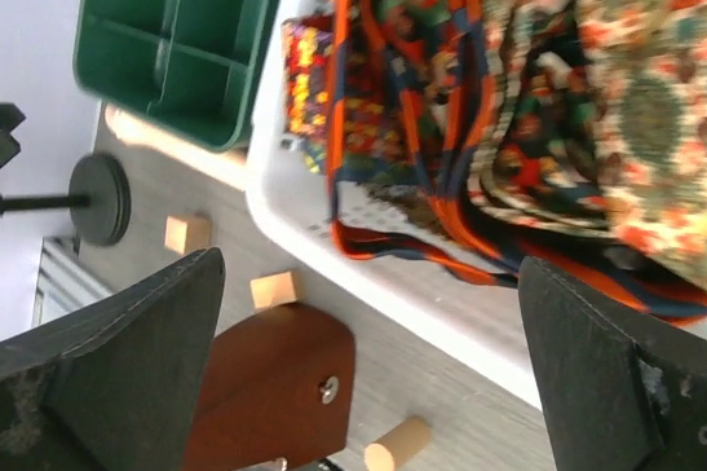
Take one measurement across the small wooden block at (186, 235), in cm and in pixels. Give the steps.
True span: about 4.0 cm
Opposite edges: (166, 235), (210, 235)
Span in the image = 210 - 166 = 44 px
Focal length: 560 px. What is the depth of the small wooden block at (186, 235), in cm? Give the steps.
Distance from the camera = focal length * true span / span in the image = 560 * 4.0 / 44 = 50.9 cm
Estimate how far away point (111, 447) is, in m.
0.088
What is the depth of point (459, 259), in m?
0.308
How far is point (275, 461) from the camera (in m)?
0.399
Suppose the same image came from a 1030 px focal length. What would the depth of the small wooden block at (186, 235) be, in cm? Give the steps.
Distance from the camera = focal length * true span / span in the image = 1030 * 4.0 / 44 = 93.6 cm
